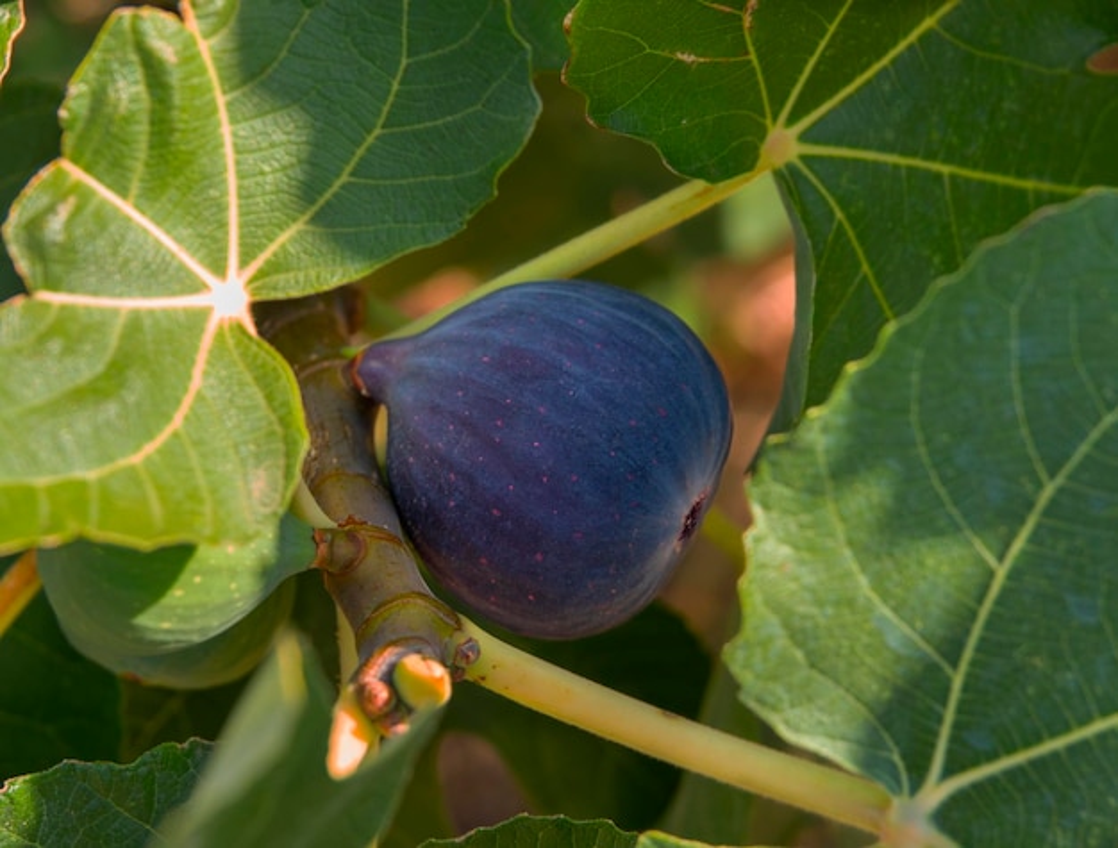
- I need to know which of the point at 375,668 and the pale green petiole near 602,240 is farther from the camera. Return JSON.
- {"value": "pale green petiole near 602,240"}
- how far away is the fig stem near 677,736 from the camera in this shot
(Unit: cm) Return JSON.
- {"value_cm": 27.4}
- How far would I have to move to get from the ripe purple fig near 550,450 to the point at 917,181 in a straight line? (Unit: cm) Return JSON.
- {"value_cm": 7.1}
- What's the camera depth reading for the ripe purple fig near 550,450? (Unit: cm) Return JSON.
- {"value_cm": 29.2}
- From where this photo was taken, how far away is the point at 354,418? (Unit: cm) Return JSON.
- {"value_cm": 32.0}
